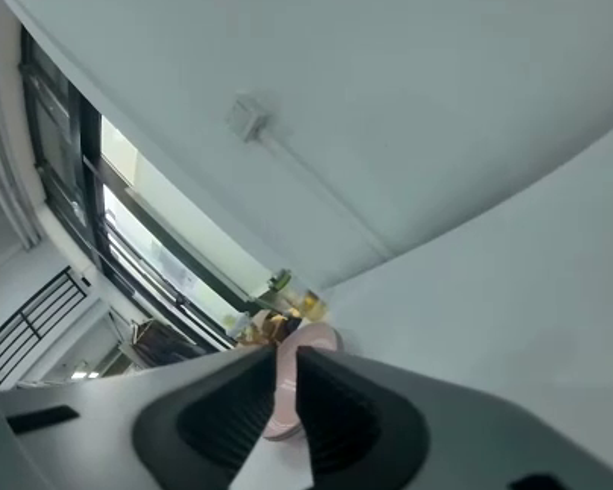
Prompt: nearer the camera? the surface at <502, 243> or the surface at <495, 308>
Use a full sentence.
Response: Comparing the surface at <502, 243> with the surface at <495, 308>, the nearer to the camera is the surface at <495, 308>.

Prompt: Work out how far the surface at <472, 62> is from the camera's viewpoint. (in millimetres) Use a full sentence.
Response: From where the picture was taken, the surface at <472, 62> is about 290 mm away.

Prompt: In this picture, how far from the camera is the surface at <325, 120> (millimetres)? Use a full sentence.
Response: The surface at <325, 120> lies at roughly 456 mm from the camera.

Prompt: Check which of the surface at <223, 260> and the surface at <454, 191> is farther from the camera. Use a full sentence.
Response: Of the surface at <223, 260> and the surface at <454, 191>, the one farther from the camera is the surface at <223, 260>.

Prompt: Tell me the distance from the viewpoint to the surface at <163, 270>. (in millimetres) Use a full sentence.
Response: The picture puts the surface at <163, 270> at a depth of 1936 mm.

